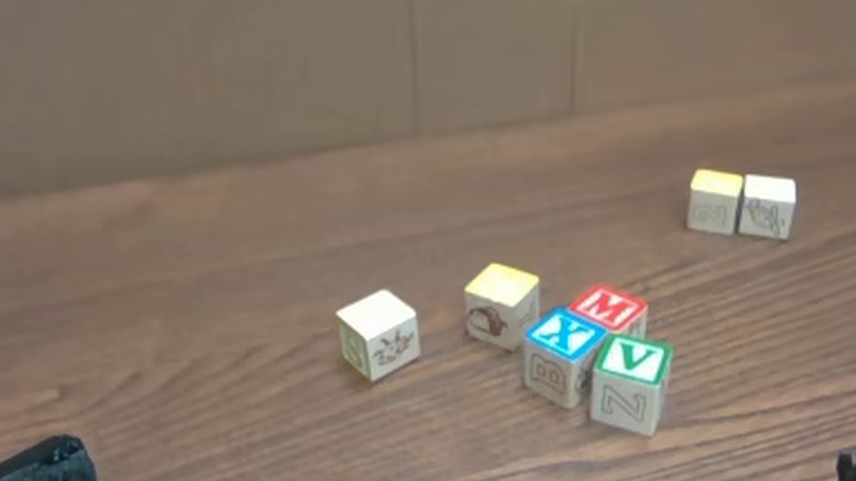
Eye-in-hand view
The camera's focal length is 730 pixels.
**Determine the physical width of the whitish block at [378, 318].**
42mm

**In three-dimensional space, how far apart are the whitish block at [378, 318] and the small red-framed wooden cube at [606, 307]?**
114mm

